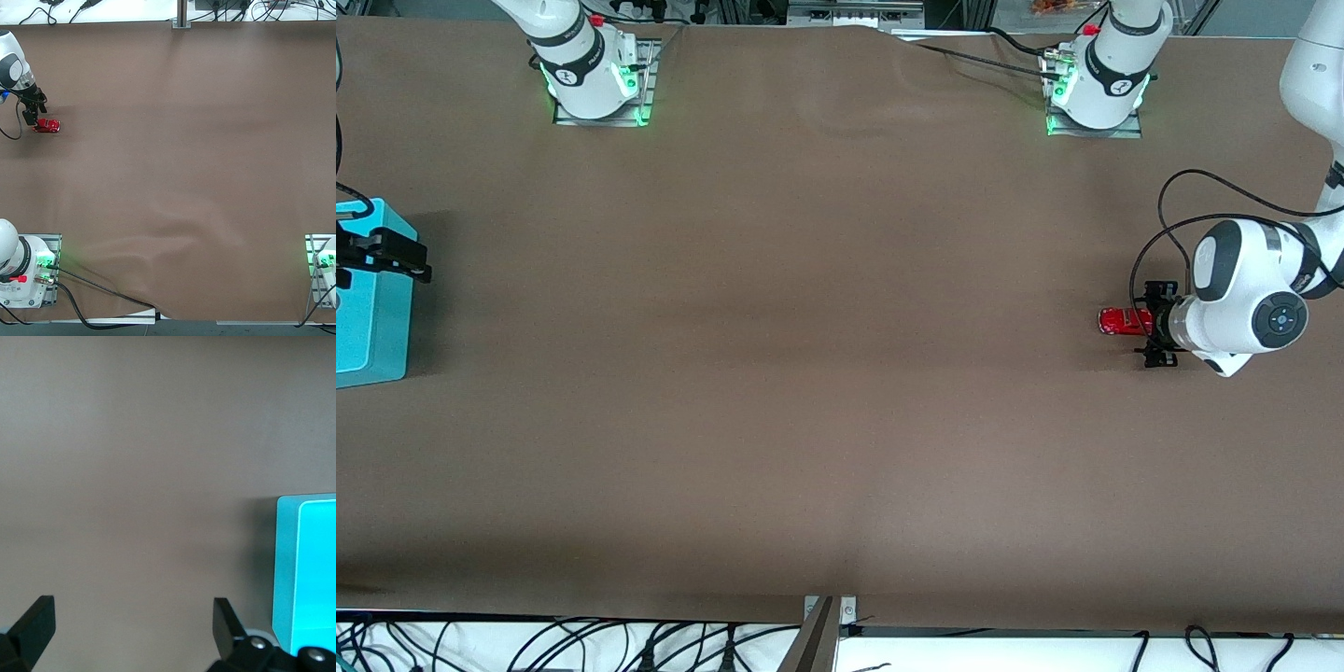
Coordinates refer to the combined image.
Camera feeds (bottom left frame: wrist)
the box at (287, 567) depth estimate - 513 millimeters
the spot at (180, 464) depth from viewpoint - 522 millimeters
the spot at (198, 535) depth estimate - 551 millimeters
